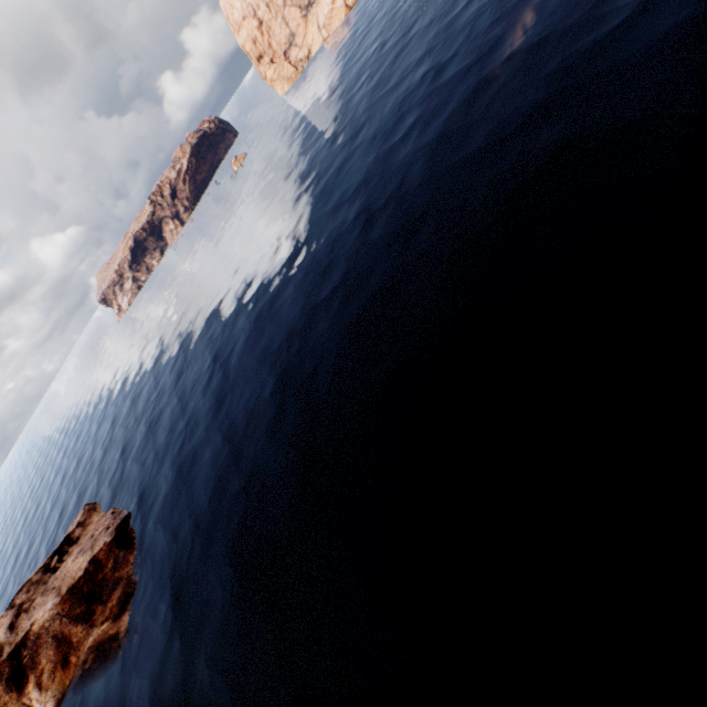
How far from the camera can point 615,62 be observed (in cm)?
2172

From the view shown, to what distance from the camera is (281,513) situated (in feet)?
81.8

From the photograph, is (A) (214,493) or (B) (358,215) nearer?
(A) (214,493)

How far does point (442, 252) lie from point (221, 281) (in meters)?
50.3

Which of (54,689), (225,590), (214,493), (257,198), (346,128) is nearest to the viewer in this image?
(225,590)

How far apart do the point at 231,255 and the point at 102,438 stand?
49.2 metres

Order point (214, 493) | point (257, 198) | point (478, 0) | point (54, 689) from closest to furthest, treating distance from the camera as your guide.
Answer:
point (214, 493)
point (54, 689)
point (478, 0)
point (257, 198)

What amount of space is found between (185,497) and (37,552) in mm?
64088

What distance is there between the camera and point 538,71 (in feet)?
87.6

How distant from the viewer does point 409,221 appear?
29922mm

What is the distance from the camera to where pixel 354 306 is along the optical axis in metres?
30.1

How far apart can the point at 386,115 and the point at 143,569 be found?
191ft

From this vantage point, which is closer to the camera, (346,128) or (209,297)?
(346,128)

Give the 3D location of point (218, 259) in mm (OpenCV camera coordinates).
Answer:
(-28591, -19956, 74688)

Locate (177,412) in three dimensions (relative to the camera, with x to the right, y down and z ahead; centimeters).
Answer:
(-2480, 832, 4975)

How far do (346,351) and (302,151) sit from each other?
175 ft

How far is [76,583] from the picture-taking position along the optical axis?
3875 centimetres

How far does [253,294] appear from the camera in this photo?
4931cm

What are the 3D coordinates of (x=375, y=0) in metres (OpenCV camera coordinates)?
(4.83, -79.13, 79.25)

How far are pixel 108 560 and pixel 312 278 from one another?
39.7 metres

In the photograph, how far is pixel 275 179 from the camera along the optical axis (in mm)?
70062

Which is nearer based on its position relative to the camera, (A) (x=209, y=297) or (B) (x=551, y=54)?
(B) (x=551, y=54)

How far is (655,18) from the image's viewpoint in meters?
21.1
